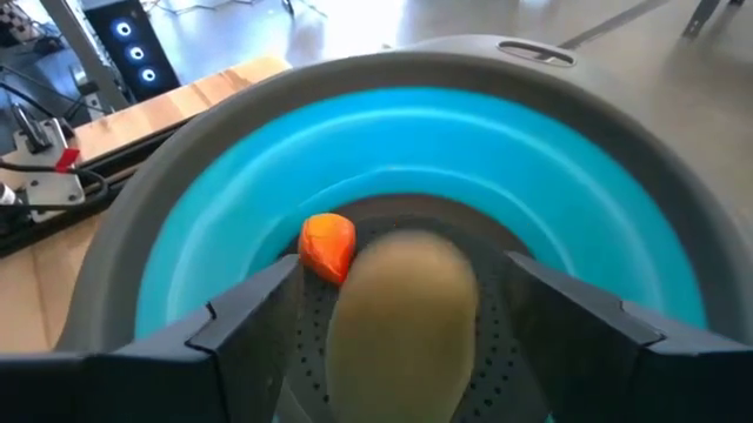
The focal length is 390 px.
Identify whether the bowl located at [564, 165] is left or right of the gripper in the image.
right

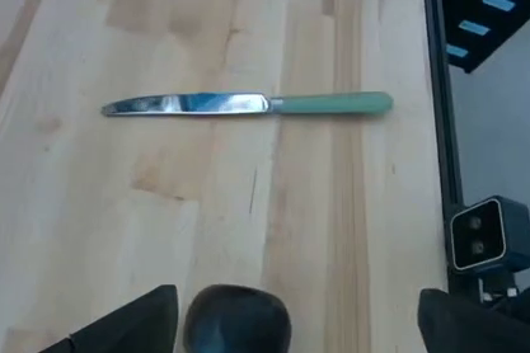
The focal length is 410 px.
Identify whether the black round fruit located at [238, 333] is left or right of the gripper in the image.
left

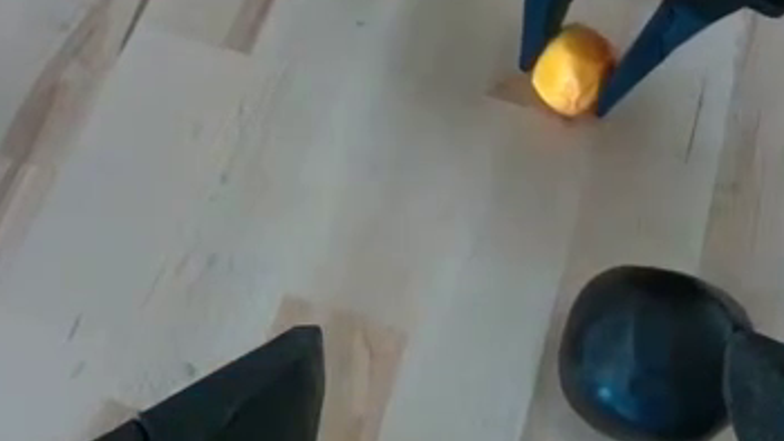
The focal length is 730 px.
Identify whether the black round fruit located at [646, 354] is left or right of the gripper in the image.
right

